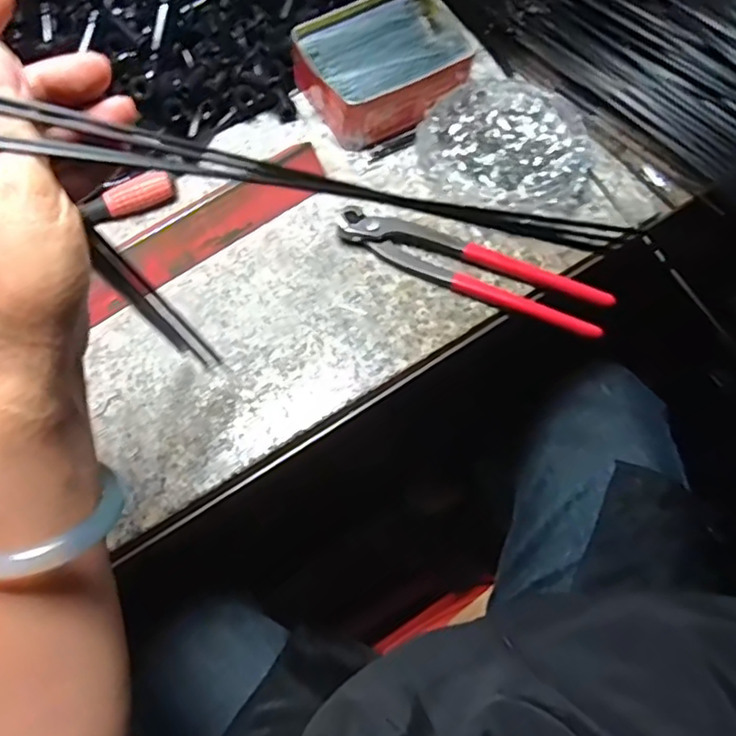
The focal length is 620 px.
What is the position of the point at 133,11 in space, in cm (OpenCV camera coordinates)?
(-20.0, -30.2, 50.9)

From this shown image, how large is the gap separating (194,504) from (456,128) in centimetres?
35.9

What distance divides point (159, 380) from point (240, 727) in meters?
0.266

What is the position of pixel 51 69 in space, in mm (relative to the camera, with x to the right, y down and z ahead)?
(-118, -111, 219)

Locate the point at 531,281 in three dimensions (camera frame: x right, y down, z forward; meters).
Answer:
(0.114, -0.063, 0.469)

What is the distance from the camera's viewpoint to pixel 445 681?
0.381 meters

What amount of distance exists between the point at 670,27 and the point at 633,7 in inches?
1.49

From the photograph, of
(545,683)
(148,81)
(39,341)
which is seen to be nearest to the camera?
(39,341)

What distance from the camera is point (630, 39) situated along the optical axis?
0.583 m

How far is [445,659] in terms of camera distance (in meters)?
0.421

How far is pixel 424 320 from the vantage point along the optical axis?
45.3cm

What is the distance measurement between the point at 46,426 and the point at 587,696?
28.3 centimetres

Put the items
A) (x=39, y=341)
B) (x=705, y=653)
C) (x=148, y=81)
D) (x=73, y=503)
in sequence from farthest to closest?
(x=148, y=81)
(x=705, y=653)
(x=73, y=503)
(x=39, y=341)

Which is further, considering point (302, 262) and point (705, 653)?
point (302, 262)

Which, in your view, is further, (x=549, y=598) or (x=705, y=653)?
(x=549, y=598)

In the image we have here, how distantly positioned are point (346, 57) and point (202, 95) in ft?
0.397

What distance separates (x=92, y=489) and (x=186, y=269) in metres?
0.257

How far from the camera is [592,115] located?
0.556 metres

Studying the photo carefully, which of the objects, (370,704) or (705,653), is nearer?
(705,653)

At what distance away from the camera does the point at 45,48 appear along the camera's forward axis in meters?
0.500

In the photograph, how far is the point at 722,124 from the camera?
21.56 inches

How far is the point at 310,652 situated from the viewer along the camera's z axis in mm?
538

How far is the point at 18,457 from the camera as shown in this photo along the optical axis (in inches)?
7.91
